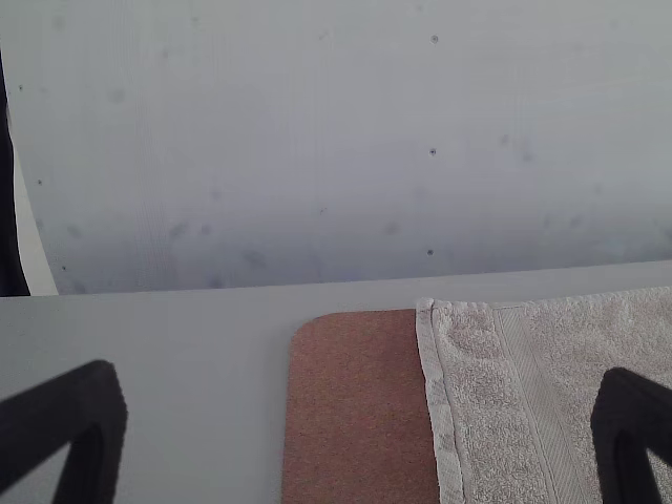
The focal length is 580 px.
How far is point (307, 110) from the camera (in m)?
0.69
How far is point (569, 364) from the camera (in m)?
0.39
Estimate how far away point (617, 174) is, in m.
0.76
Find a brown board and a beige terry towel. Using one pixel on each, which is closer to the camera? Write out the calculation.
Brown board: at (358, 431), depth ≈ 35.5 cm
Beige terry towel: at (515, 373), depth ≈ 39.2 cm
Compare the depths: 35.5 < 39.2
Closer: brown board
